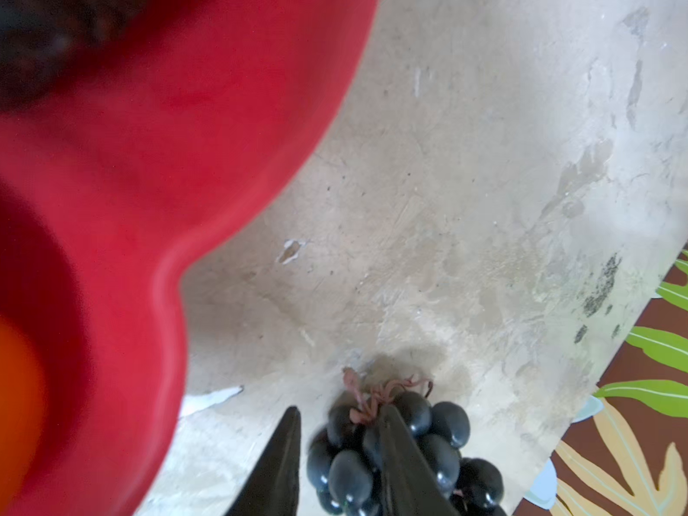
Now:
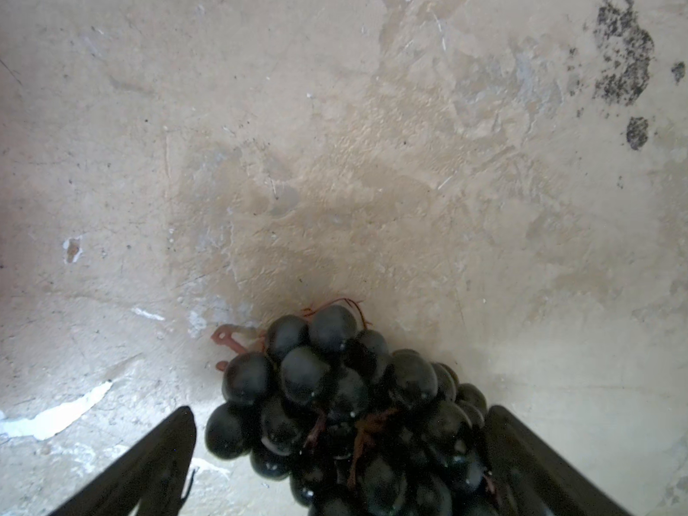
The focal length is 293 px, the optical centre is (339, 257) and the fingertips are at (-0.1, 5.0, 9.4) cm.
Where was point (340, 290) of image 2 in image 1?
[425, 371]
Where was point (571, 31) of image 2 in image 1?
[597, 262]
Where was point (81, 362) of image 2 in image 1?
[228, 360]
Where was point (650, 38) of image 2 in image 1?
[612, 286]
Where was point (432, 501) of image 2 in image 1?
out of view
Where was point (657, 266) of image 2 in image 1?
[543, 412]
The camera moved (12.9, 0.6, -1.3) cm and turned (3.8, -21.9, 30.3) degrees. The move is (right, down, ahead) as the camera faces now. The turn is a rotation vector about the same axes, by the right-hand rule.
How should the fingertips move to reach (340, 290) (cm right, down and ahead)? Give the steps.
In image 1: (425, 371)
Lens distortion: small
Without the rotation = (425, 371) rotated by (-3.8, 21.9, -30.3) degrees = (642, 315)
Parallax in x = 642 - 340 = 302 px
Pixels from centre = 642 - 339 = 303 px
Depth = (focal length * move right - pixels from centre * move ahead) / parallax = (293 * 12.9 - 303 * (-1.3)) / 302 = (3779.7 - (-393.9)) / 302 = 4173.6 / 302 = 13.8 cm
Right of the camera = (x - centre x) * depth / focal length = (340 - 339) * 13.8 / 293 = 0.0 cm
Down from the camera = (y - centre y) * depth / focal length = (290 - 257) * 13.8 / 293 = 1.6 cm
From the fingertips = (right, down, depth) - fingertips = (0.0, 1.6, 13.8) - (-0.1, 5.0, 9.4) = (0.1, -3.4, 4.4) cm
If I closed now, would that point be between the fingertips? no
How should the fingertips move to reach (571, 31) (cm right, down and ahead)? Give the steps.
In image 1: (597, 262)
Lens distortion: small
Without the rotation = (597, 262) rotated by (-3.8, 21.9, -30.3) degrees = (844, 40)
Parallax in x = 844 - 571 = 273 px
Pixels from centre = 844 - 339 = 505 px
Depth = (focal length * move right - pixels from centre * move ahead) / parallax = (293 * 12.9 - 505 * (-1.3)) / 273 = (3779.7 - (-656.5)) / 273 = 4436.2 / 273 = 16.2 cm
Right of the camera: about 12.9 cm
Down from the camera: about -11.8 cm
From the fingertips = (right, down, depth) - fingertips = (12.9, -11.8, 16.2) - (-0.1, 5.0, 9.4) = (13.0, -16.8, 6.8) cm
If I closed now, would that point be between the fingertips? no
